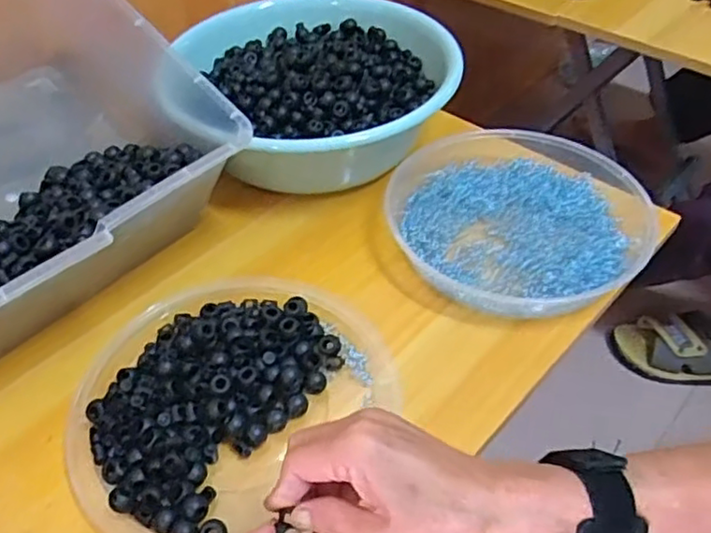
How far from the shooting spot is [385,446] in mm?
303

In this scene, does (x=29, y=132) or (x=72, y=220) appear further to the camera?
(x=29, y=132)

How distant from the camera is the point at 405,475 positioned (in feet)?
0.980

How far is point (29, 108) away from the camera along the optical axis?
62.8cm

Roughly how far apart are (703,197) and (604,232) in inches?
14.40

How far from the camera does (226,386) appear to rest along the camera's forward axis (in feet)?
1.501

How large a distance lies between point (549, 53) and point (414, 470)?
1.375 meters

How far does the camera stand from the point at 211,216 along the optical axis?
62.2 cm

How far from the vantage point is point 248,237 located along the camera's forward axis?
59.8cm

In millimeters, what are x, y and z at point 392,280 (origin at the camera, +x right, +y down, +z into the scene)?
(32, 13, 565)

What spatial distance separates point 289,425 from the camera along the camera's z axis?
0.475 metres

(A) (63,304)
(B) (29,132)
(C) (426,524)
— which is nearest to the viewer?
(C) (426,524)

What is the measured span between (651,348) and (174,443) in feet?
2.850

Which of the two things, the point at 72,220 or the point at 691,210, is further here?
the point at 691,210

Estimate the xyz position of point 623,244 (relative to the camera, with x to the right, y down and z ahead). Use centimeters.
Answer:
(23.1, -1.9, 57.0)

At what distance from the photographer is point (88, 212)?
1.671 feet

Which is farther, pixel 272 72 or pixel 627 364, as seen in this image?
pixel 627 364

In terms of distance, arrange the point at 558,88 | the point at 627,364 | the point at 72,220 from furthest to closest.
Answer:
the point at 558,88 > the point at 627,364 > the point at 72,220

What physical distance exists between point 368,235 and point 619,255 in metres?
0.219

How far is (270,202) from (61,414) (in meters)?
0.273

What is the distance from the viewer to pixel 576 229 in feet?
1.934

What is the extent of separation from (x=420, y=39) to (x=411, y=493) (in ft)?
1.745

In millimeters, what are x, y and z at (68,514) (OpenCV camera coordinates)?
(-191, 166, 419)
